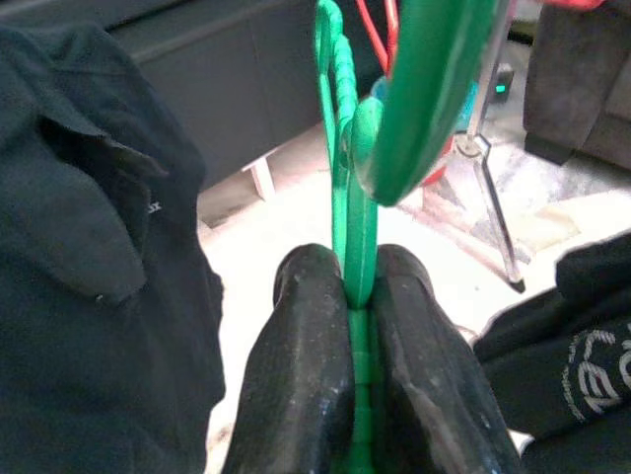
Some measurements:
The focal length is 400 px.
What's the z-distance of pixel (536, 112) from the camera?
A) 111.7 centimetres
B) 168.5 centimetres
A)
What's the depth of pixel (315, 330) in this frame?
A) 21.3 centimetres
B) 6.3 centimetres
C) 11.6 centimetres
B)
Could you estimate how far pixel (532, 234) is from the camera?
A) 66.2 centimetres
B) 158.7 centimetres
C) 102.5 centimetres
D) 42.8 centimetres
C)
Camera-to-pixel (565, 63) range?
A) 963.9 centimetres
B) 98.9 centimetres
C) 211.3 centimetres
D) 451.3 centimetres
B)
Depth reading at pixel (570, 164)?
A) 116.0 centimetres
B) 239.8 centimetres
A)
Distance from pixel (565, 63) to pixel (570, 164)?
A) 15.2 centimetres
B) 30.4 centimetres
C) 7.6 centimetres
B)
what is distance of pixel (430, 324) to the camera
A) 65.4 centimetres
B) 30.4 centimetres
C) 6.6 centimetres
D) 14.1 centimetres
C)
Using depth, how far is pixel (430, 324) from pixel (532, 234)?
A) 176.2 centimetres
B) 68.5 centimetres
C) 109.9 centimetres
D) 282.7 centimetres
C)
